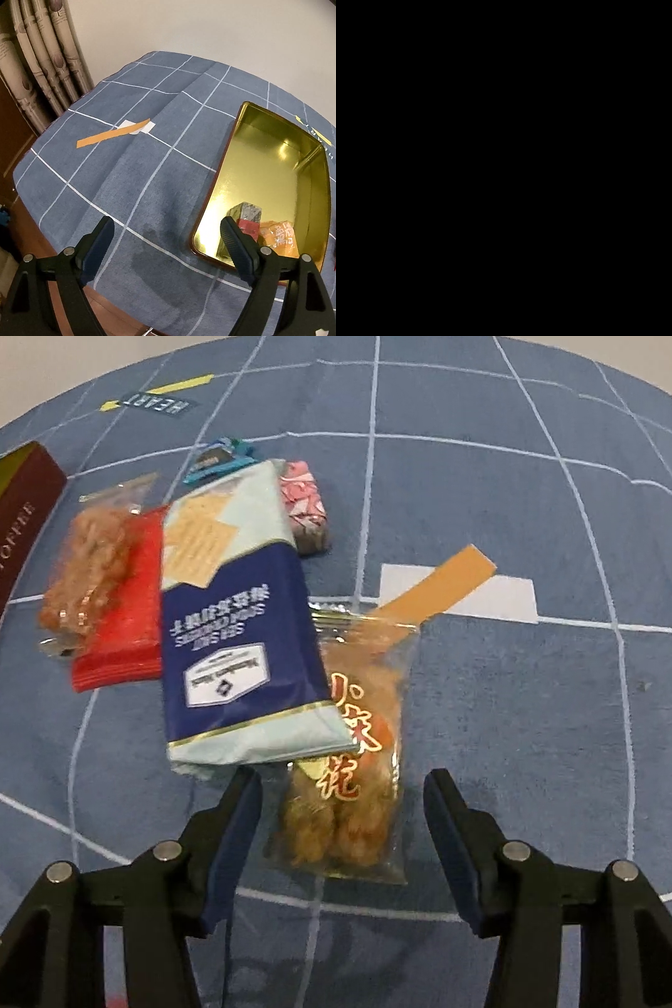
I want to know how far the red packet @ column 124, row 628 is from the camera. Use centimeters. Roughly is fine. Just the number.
16
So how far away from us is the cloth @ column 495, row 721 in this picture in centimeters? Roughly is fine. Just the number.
14
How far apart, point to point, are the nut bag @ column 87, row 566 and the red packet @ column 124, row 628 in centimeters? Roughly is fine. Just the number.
4
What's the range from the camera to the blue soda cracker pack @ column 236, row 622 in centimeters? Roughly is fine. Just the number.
12
